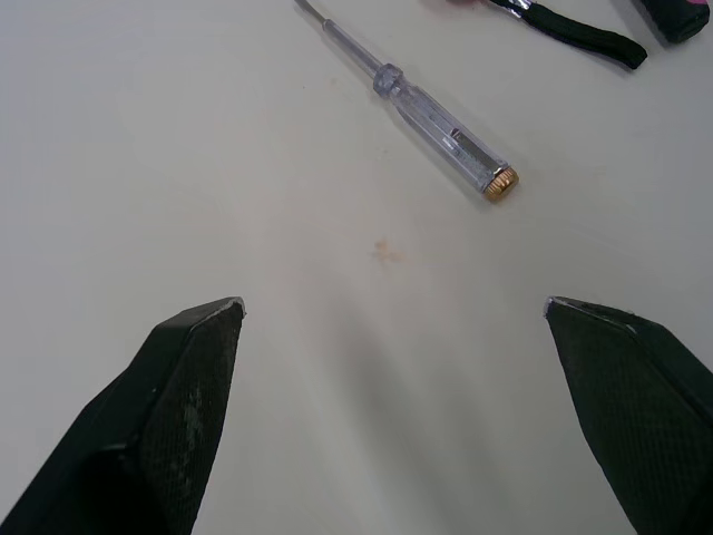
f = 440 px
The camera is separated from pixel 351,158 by 187mm.
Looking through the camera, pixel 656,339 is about 70mm away.
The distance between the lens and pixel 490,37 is 181mm.
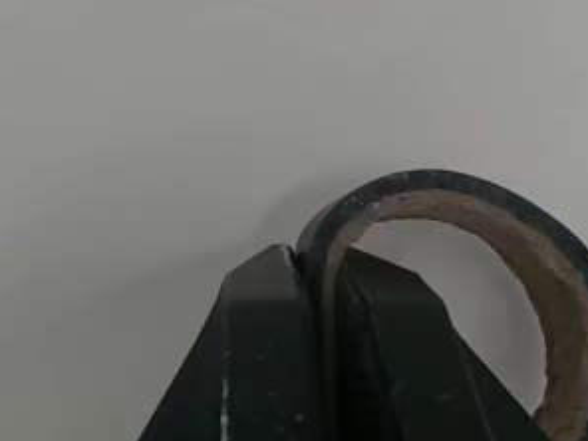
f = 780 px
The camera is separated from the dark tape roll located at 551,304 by 102mm.
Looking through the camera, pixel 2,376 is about 100mm away.
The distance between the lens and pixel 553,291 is 101mm.
